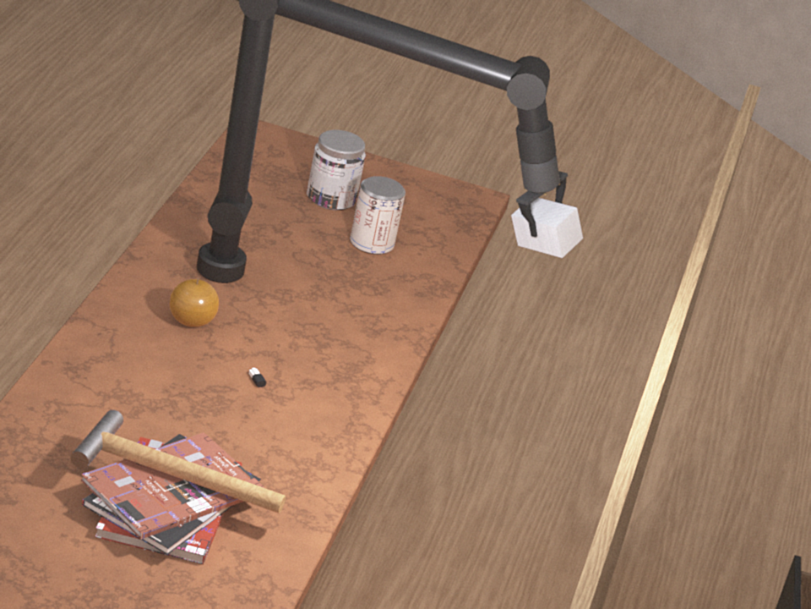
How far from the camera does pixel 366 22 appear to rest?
10.288 ft

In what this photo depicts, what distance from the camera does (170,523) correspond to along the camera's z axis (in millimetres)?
2806

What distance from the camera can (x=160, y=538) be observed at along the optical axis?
2.79m

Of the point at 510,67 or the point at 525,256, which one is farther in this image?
the point at 525,256

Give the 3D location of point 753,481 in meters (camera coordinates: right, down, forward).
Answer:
(0.709, 0.360, 4.388)

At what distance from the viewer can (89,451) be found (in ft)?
9.39

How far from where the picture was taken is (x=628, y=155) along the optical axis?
5512mm

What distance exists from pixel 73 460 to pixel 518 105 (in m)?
0.83

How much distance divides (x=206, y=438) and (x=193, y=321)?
0.31 m

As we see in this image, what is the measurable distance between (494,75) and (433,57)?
0.09 meters

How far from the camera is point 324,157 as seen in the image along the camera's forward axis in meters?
3.59

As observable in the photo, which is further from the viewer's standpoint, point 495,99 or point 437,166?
point 495,99

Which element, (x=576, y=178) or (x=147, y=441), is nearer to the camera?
(x=147, y=441)

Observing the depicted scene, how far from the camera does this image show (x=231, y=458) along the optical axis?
294.6 cm

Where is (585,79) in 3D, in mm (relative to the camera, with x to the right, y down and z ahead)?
(486, -610, 5845)

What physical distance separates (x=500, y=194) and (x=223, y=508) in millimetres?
1111

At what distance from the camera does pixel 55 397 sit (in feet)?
10.00

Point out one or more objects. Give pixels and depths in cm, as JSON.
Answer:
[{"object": "plug", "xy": [258, 378], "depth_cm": 315.9}, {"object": "hammer", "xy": [168, 464], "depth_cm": 287.5}]
